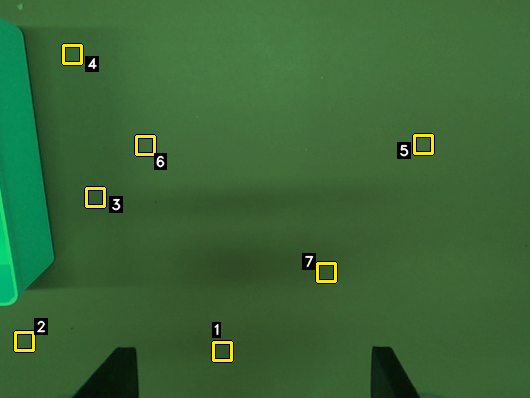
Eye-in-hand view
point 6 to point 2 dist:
34.1 centimeters.
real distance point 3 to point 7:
33.1 centimeters.
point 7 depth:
55.9 centimeters.
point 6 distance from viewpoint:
51.9 centimeters.
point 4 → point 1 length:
44.8 centimeters.
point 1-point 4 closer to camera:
Point 4.
